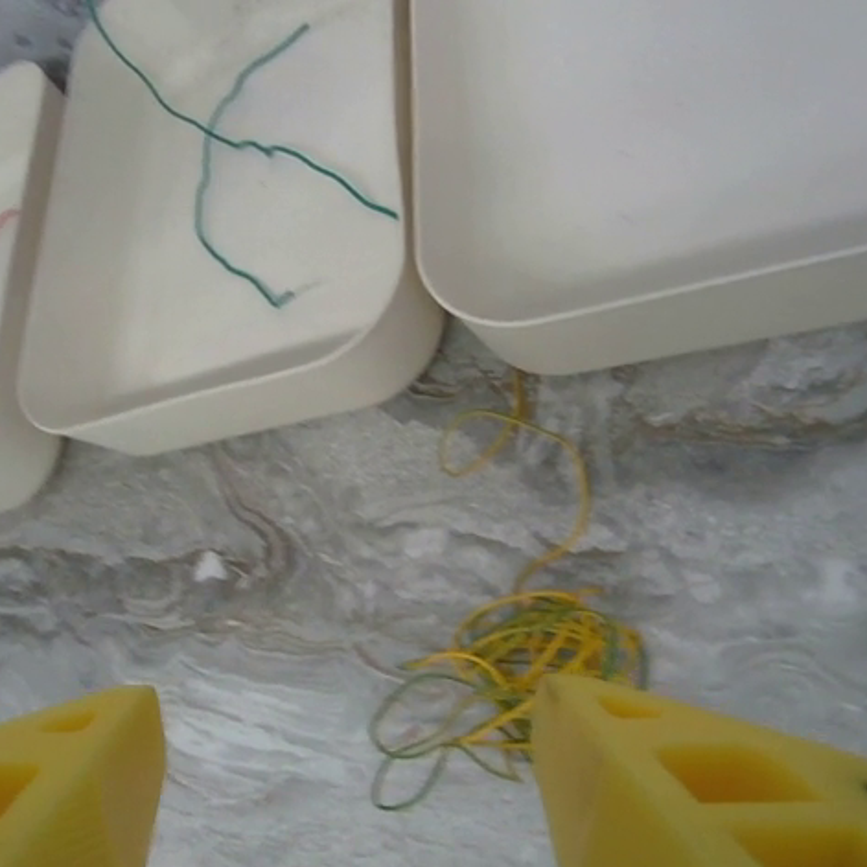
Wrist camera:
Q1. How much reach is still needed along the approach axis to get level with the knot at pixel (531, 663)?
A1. 6.6 in

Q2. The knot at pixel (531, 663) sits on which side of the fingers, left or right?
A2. right

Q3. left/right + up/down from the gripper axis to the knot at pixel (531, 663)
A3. right by 3.2 in and down by 5.7 in

